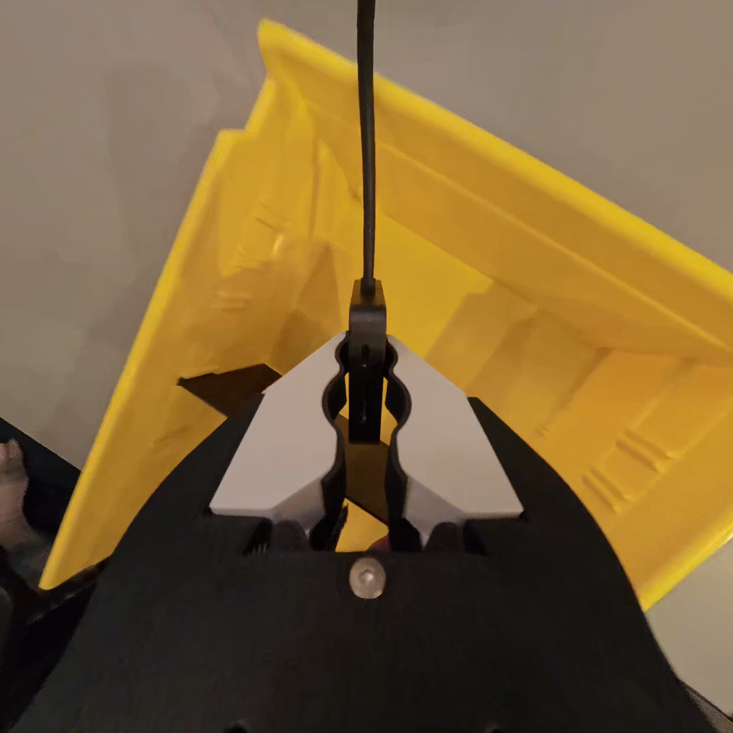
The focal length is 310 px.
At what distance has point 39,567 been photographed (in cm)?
35.6

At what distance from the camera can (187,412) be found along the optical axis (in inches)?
7.06

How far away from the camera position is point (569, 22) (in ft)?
0.548

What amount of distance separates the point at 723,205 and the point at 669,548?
0.604ft

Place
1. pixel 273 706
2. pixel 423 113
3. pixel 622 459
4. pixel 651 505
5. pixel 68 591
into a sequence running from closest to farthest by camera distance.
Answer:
pixel 273 706, pixel 423 113, pixel 651 505, pixel 622 459, pixel 68 591

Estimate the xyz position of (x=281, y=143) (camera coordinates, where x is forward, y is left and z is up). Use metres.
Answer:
(0.126, 0.035, 0.091)

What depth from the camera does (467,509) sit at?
6.4 centimetres

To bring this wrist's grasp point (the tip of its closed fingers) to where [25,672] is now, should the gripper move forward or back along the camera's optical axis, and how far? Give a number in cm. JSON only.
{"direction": "forward", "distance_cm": 16.3}

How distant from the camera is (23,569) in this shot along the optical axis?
0.348m

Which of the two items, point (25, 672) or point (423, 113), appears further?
point (25, 672)

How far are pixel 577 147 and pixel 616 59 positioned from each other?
4.4cm

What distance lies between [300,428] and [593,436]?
0.515 feet

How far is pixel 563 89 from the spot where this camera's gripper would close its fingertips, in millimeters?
180

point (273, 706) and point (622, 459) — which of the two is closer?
point (273, 706)

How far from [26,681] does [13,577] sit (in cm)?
17.6

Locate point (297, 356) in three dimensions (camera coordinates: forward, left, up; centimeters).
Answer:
(22.2, 5.0, 0.7)

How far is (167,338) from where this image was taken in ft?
0.440

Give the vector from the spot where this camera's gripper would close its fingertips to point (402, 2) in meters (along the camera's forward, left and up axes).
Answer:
(0.027, -0.021, 0.199)

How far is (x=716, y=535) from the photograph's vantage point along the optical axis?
9.7 centimetres

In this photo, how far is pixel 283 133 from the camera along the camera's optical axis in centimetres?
12.3

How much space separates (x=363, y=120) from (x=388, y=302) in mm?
114

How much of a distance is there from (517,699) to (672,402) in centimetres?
14.9

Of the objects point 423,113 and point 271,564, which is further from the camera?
point 423,113

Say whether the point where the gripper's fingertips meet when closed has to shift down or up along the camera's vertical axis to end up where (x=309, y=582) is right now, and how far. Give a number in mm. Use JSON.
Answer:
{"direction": "down", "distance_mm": 49}

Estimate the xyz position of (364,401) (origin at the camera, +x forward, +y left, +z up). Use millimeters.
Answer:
(120, 1, -14)

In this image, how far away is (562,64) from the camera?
17.0 cm

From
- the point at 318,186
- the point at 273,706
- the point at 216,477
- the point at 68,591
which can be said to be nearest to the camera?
the point at 273,706
